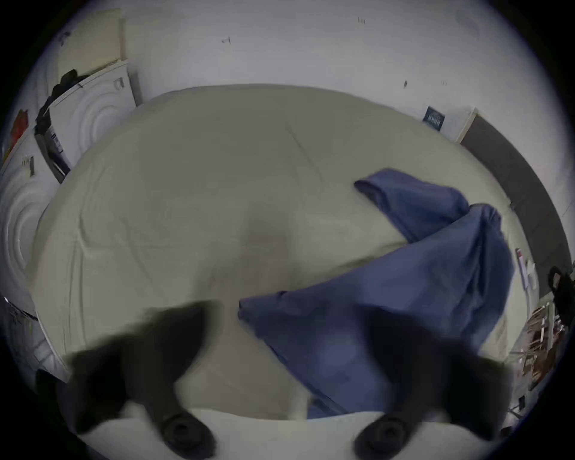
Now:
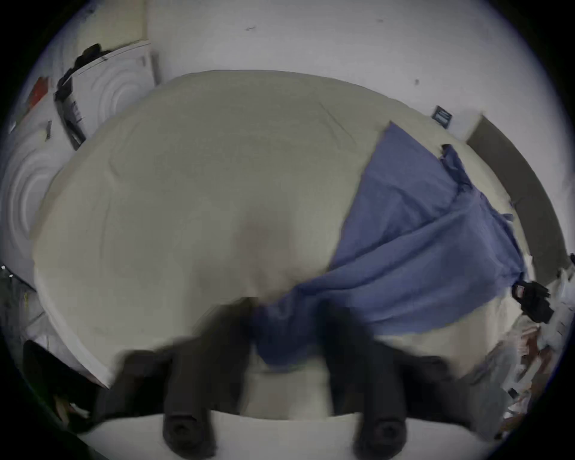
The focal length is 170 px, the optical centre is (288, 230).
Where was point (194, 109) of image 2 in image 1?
[151, 139]
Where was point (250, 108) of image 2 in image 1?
[209, 136]
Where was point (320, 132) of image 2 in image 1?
[294, 168]
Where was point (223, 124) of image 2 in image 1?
[172, 165]
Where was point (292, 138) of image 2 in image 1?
[253, 184]
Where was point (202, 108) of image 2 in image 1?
[159, 138]
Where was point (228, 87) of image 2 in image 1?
[195, 105]
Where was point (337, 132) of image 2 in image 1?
[319, 164]
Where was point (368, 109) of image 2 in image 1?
[358, 120]
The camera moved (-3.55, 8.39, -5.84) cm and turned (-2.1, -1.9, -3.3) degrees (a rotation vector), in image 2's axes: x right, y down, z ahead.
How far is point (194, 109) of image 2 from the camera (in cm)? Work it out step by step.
In image 1: (151, 139)
Lens distortion: too large to triangulate
Depth by eye ≈ 30.5 cm
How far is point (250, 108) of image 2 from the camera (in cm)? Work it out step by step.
In image 1: (209, 136)
Lens distortion: too large to triangulate
Depth by eye ≈ 29.7 cm
